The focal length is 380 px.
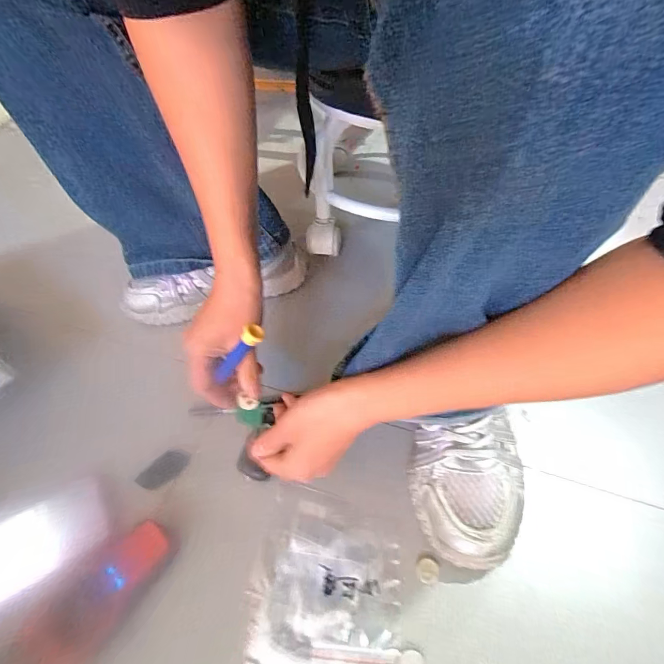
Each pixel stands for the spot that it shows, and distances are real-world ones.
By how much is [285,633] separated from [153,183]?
42.1cm

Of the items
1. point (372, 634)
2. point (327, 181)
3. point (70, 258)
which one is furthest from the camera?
point (70, 258)

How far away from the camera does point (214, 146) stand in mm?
298

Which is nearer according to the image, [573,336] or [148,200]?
[573,336]

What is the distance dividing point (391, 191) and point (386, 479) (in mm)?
549

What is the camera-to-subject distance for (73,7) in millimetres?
287

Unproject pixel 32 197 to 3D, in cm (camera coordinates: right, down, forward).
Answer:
(-74.0, -33.3, 93.3)

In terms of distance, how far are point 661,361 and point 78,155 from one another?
46.4 cm

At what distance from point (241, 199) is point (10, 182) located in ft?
3.09

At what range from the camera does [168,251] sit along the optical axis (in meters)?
0.41

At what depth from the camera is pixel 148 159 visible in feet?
1.21

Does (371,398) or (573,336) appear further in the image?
(371,398)

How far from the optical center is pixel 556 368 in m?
0.19

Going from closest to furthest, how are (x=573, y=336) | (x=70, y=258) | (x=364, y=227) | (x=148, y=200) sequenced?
(x=573, y=336) → (x=148, y=200) → (x=364, y=227) → (x=70, y=258)

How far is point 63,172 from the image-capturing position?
367 mm

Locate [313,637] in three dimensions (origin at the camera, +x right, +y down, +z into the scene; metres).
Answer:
(-0.014, 0.238, 0.294)

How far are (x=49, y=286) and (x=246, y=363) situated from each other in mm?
795

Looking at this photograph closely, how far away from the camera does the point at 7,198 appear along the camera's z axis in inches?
34.55

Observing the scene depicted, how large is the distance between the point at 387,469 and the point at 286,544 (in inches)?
4.46

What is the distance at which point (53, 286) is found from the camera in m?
0.88

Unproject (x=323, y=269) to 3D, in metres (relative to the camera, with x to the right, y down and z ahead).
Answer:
(-0.012, -0.093, 0.561)

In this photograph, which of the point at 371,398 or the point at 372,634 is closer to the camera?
the point at 371,398

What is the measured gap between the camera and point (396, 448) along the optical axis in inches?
14.65
